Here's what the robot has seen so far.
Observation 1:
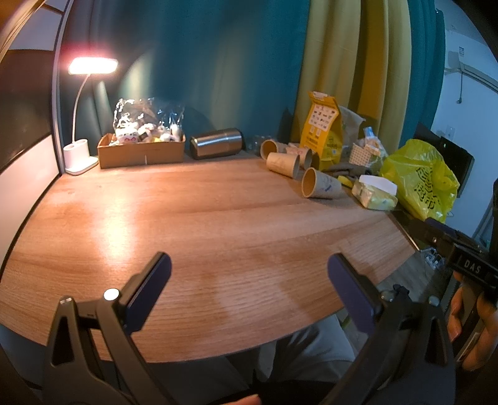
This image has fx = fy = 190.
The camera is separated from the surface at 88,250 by twenty-one centimetres.
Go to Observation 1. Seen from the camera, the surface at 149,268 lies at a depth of nine centimetres.
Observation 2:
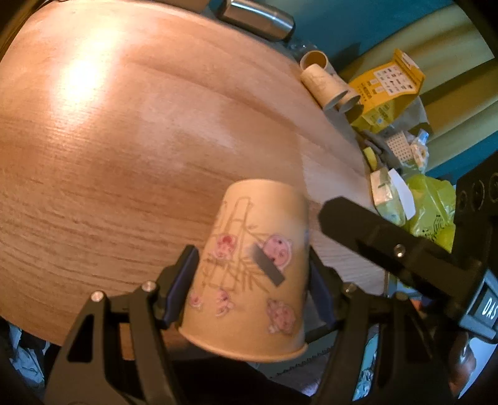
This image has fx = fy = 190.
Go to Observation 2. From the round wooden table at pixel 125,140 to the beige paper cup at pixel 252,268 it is twelve centimetres.
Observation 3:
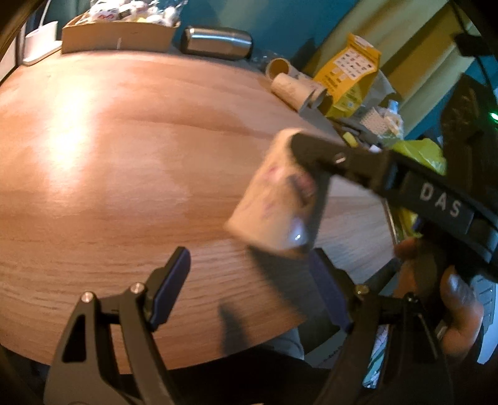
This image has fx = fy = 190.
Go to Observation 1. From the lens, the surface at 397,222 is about forty centimetres away.
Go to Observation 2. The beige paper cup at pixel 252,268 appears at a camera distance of seven centimetres.
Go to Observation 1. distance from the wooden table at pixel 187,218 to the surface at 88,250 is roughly nineteen centimetres
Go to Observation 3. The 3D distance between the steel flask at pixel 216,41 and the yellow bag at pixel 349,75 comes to thirty-five centimetres.
